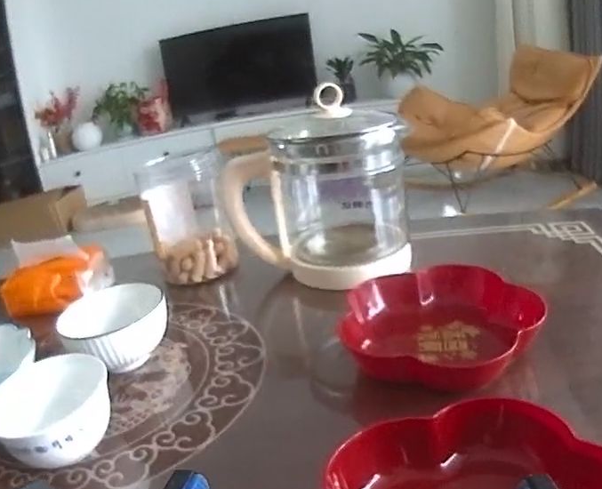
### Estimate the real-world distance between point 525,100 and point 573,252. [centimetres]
Straight line: 188.9 centimetres.

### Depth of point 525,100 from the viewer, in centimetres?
Depth: 225.9 centimetres.

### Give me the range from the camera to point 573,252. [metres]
Roughly 0.617 metres from the viewpoint.

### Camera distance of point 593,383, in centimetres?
I'd estimate 38.4 centimetres.

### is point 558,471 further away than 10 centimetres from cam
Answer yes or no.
Yes.

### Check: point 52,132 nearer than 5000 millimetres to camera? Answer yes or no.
Yes.

